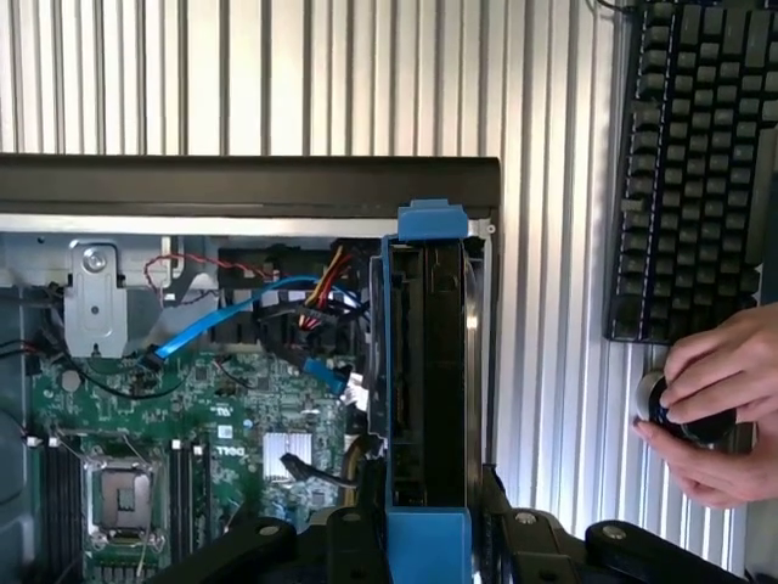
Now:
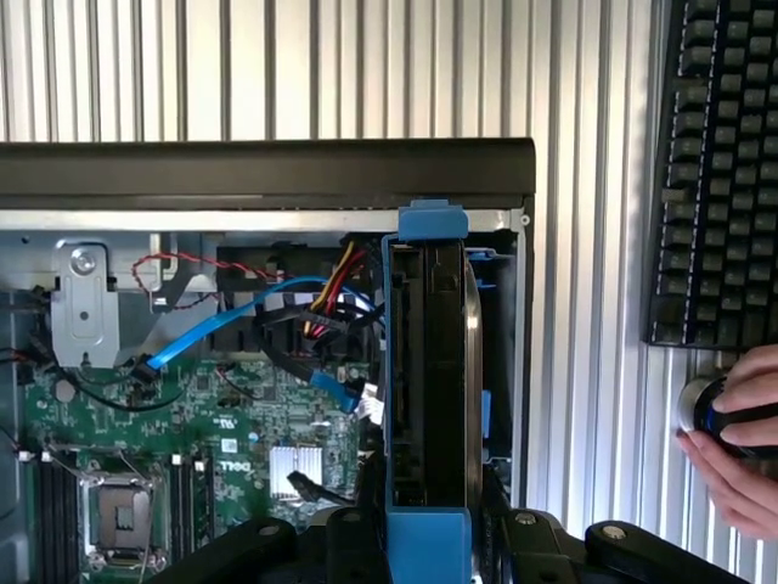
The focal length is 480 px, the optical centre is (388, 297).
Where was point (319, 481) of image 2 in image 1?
[308, 463]
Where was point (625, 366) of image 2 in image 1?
[589, 360]
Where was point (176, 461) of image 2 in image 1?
[176, 446]
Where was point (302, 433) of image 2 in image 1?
[293, 420]
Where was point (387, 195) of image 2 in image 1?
[373, 205]
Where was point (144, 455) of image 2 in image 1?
[144, 441]
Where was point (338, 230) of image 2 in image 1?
[329, 236]
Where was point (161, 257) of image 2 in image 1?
[171, 257]
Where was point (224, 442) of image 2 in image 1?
[220, 428]
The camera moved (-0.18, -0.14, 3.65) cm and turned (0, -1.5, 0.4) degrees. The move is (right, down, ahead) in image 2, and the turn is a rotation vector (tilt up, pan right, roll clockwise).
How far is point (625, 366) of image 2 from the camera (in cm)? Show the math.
Match in image 1: (589, 360)
Lens distortion: small
Corrected for the turn = (589, 360) rotated by (0, 1.5, -0.4) degrees = (604, 359)
Disparity in x = 604 - 625 = -21 px
Pixels from centre = 604 - 388 = 216 px
Depth = (focal length * move right - pixels from centre * move ahead) / disparity = (480 * (-0.18) - 216 * 3.65) / (-21) = (-86.4 - 788.4) / (-21) = -874.8 / (-21) = 41.7 cm
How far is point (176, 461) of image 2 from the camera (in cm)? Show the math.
Match in image 1: (176, 446)
Lens distortion: small
Corrected for the turn = (176, 446) rotated by (0, 1.5, -0.4) degrees = (192, 446)
Disparity in x = 192 - 176 = 16 px
Pixels from centre = 192 - 388 = -196 px
Depth = (focal length * move right - pixels from centre * move ahead) / disparity = (480 * (-0.18) - (-196) * 3.65) / 16 = (-86.4 - (-715.4)) / 16 = 629 / 16 = 39.3 cm
